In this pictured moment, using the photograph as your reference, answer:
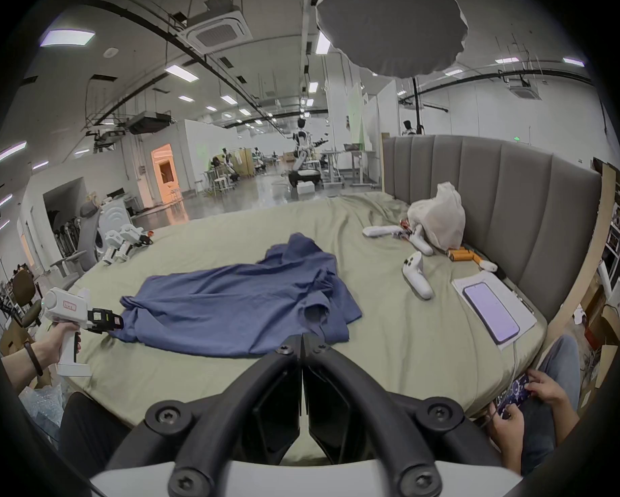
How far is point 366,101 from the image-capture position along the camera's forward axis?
10.608 ft

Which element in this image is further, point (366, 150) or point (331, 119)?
point (331, 119)

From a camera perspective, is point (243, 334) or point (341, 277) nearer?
point (243, 334)

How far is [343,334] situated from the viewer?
1.007 ft

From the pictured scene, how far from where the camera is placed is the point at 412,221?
597 mm

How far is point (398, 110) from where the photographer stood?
196.8cm

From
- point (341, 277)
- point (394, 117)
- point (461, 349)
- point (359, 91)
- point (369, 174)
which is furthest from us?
point (369, 174)

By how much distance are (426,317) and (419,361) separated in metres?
0.101

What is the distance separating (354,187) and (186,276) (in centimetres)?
368.0

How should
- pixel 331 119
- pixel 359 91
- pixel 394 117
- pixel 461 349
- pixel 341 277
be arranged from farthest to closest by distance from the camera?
pixel 331 119
pixel 359 91
pixel 394 117
pixel 341 277
pixel 461 349

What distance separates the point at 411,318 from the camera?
320 millimetres

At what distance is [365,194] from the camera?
1.095 m

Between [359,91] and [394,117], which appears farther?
[359,91]

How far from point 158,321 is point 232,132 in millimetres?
8283

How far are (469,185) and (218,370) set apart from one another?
80.2 centimetres

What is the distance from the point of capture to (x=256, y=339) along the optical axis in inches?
12.39

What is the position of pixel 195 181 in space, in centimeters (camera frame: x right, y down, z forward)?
(-415.5, -244.9, 592.1)

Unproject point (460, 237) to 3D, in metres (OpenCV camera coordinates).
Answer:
(0.451, -0.034, 0.458)

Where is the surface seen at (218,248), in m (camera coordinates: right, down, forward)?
(-0.351, -0.002, 0.684)

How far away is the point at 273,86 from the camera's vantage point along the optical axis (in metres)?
5.898

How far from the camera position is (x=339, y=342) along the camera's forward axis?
0.301m

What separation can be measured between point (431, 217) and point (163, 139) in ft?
27.968

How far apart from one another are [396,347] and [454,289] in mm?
226
